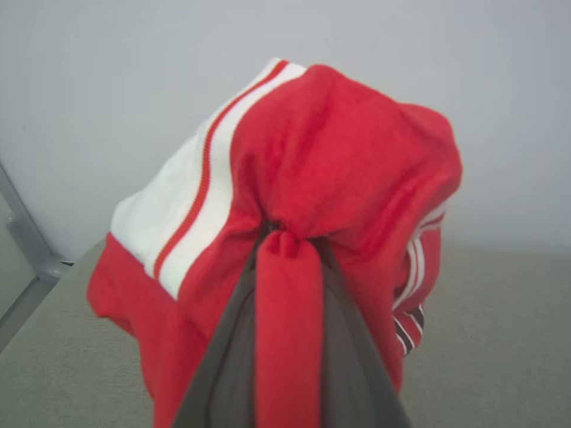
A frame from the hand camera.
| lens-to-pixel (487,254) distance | 0.44 m |
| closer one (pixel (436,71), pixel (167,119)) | pixel (436,71) |
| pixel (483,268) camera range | 0.41 m |
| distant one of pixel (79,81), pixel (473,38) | pixel (79,81) |
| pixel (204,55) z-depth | 0.44 m |
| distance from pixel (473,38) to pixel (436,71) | 0.06 m |
